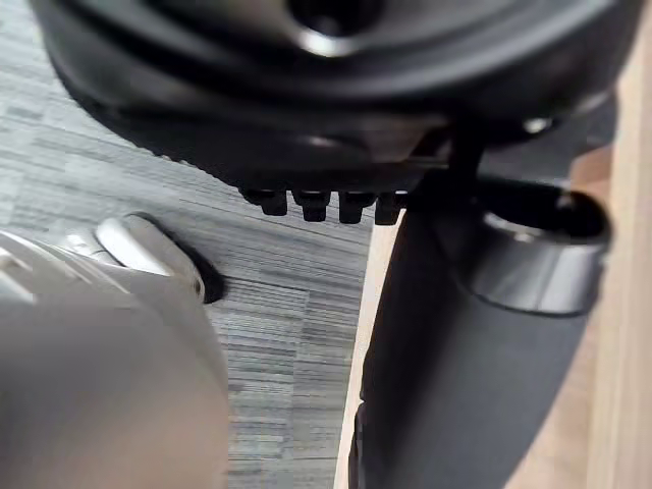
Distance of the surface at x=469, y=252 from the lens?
46 mm

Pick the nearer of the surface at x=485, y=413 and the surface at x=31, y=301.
the surface at x=485, y=413

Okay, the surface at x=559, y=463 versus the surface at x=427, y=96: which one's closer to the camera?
the surface at x=427, y=96

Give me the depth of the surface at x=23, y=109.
468 mm

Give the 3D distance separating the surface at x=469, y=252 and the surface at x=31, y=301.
155 mm

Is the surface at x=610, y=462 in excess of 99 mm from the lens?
yes

